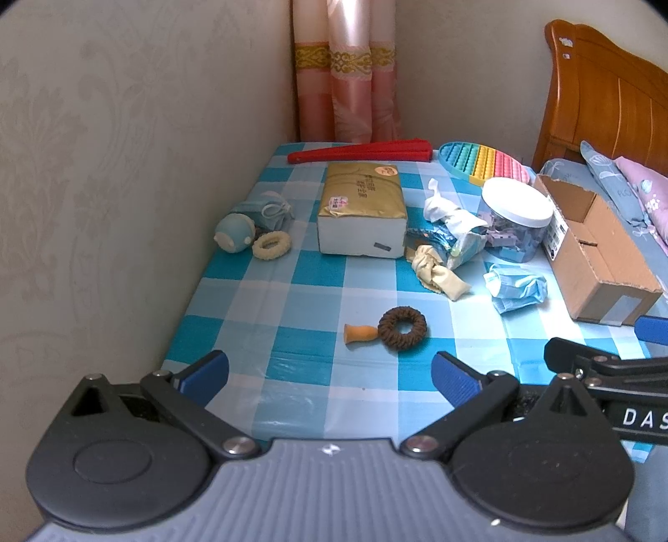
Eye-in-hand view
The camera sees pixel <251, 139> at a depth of 47 cm.
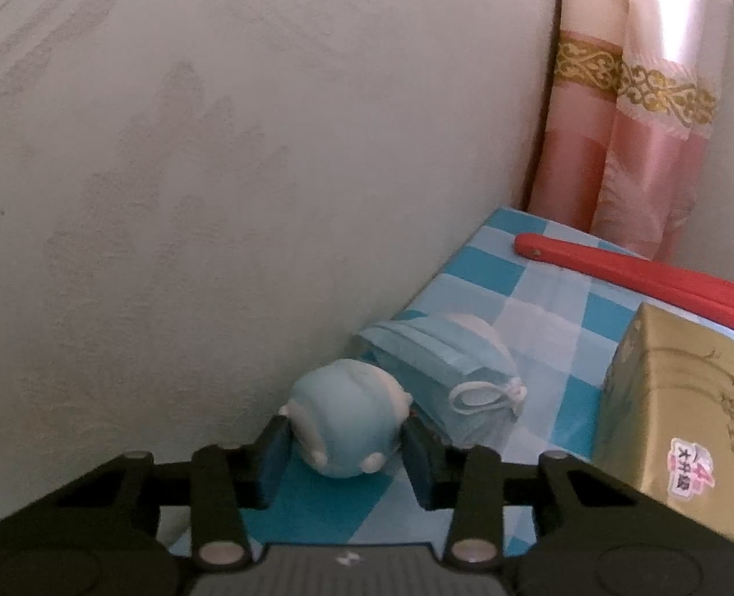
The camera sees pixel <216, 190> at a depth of 11 cm.
